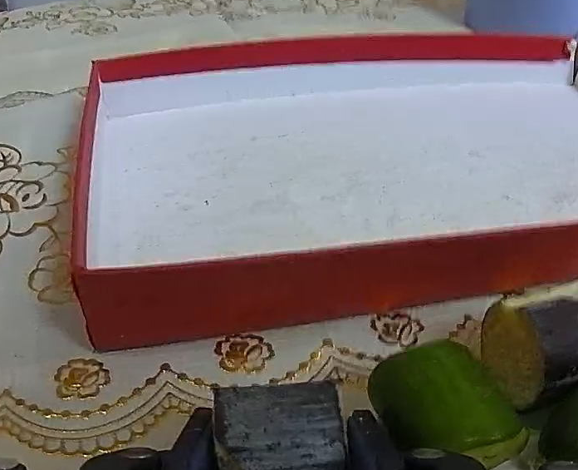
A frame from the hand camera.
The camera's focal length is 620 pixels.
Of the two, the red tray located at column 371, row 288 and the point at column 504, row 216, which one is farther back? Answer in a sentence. I think the point at column 504, row 216.
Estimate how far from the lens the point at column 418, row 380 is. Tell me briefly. 153 millimeters or so.
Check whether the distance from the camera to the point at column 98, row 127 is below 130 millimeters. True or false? False.
